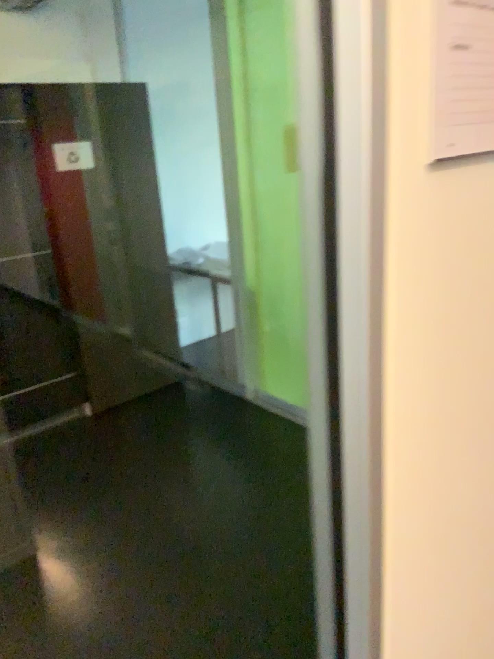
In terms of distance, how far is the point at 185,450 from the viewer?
116 inches

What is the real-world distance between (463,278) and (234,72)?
2521mm

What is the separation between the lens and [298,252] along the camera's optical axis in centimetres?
275

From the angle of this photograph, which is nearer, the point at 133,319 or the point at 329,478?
the point at 329,478

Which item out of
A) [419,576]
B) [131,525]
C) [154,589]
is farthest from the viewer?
[131,525]

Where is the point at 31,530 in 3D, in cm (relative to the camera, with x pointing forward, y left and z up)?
(239, 93, -90)

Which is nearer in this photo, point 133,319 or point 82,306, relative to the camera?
point 82,306

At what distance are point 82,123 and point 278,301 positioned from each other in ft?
4.73

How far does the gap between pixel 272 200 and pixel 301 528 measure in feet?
5.31

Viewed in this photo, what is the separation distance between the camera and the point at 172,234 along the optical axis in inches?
168

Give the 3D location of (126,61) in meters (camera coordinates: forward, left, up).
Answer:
(3.78, 0.82, 1.78)

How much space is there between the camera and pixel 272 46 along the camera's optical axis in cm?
265

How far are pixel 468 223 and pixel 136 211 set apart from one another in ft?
9.41

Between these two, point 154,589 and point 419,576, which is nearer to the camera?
point 419,576

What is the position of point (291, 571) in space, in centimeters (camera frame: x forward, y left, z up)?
(206, -17, -93)

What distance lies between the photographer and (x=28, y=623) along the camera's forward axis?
192 centimetres

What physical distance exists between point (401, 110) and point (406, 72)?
0.12ft

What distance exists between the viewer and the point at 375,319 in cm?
58

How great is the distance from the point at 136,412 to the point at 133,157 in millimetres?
1532

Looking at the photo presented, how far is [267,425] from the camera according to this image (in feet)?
10.4

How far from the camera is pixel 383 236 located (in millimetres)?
566

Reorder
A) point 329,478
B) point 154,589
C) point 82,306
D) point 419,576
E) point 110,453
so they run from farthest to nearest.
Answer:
1. point 82,306
2. point 110,453
3. point 154,589
4. point 419,576
5. point 329,478

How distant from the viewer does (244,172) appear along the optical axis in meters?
3.02
